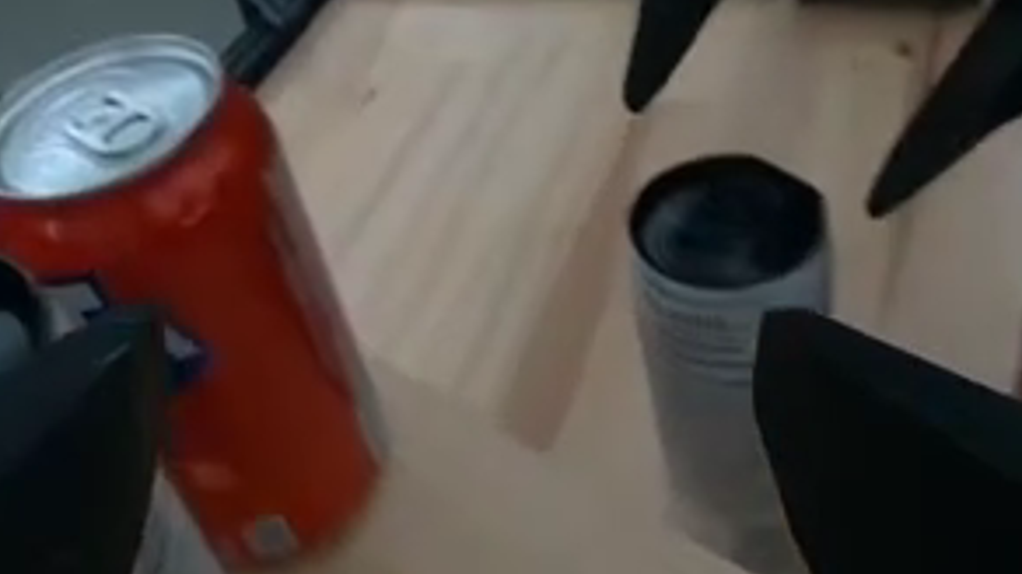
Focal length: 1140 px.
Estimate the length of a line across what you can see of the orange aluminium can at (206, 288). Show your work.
Physical size ≈ 13.1 cm
Opposite edges: (43, 70), (366, 501)
Apparent size = √((366 − 43)² + (501 − 70)²) = 539 px
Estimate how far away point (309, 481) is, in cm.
26.6
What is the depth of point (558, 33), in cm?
69.5
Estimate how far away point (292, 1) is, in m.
0.780
